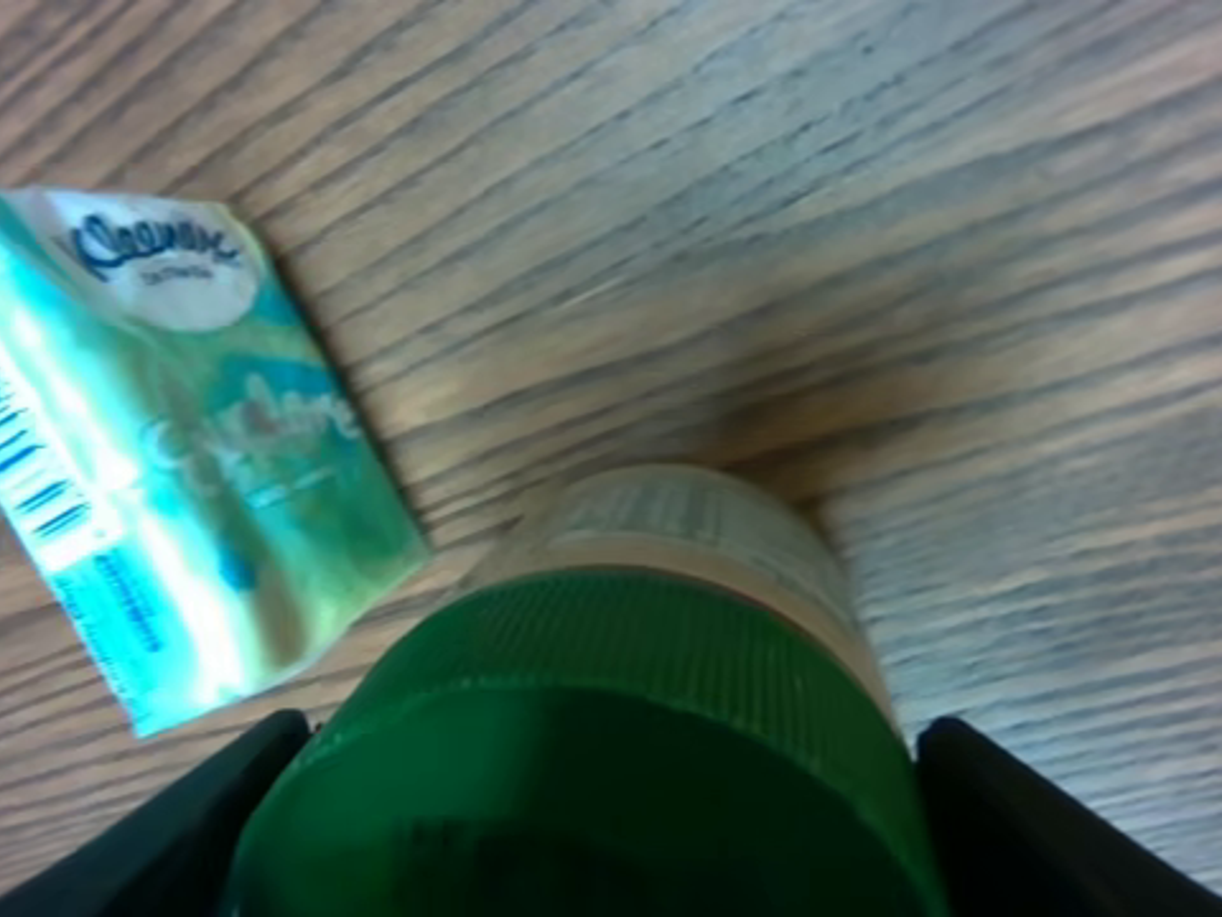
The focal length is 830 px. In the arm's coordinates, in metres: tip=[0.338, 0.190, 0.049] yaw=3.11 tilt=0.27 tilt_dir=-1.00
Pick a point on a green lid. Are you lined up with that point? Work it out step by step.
Green lid: pixel (604, 750)
Where the gripper would land: (689, 583)
Error right in the image ~ 0.002 m
Error up in the image ~ 0.019 m (measured parallel to the ground, though from here the point appears below the landing spot)
Image right, in the arm's axes = (cos(yaw), sin(yaw)) = (cos(3.11), sin(3.11)) = (-1.000, 0.032)
Image up, in the arm's axes = (-sin(yaw), cos(yaw)) = (-0.032, -1.000)
Move = error right * image right + error up * image up = 0.002 * (-1.000, 0.032) + 0.019 * (-0.032, -1.000) = (-0.003, -0.019) m
Goal = tip + move = (0.338, 0.190) + (-0.003, -0.019) = (0.335, 0.171) m
Length of the move = sqrt((-0.003)**2 + (-0.019)**2) = 0.019 m
Lined up (within 0.02 m)? 0.019 < 0.02, so yes
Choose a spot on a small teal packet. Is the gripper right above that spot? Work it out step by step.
Small teal packet: pixel (90, 309)
Where the gripper would land: (689, 583)
Error right in the image ~ -0.076 m
Error up in the image ~ 0.050 m
Image right, in the arm's axes = (cos(yaw), sin(yaw)) = (cos(3.11), sin(3.11)) = (-1.000, 0.032)
Image up, in the arm's axes = (-sin(yaw), cos(yaw)) = (-0.032, -1.000)
Move = error right * image right + error up * image up = -0.076 * (-1.000, 0.032) + 0.050 * (-0.032, -1.000) = (0.074, -0.052) m
Goal = tip + move = (0.338, 0.190) + (0.074, -0.052) = (0.412, 0.138) m
Length of the move = sqrt(0.074**2 + (-0.052)**2) = 0.090 m
Lined up (within 0.02 m)? 0.090 >= 0.02, so no
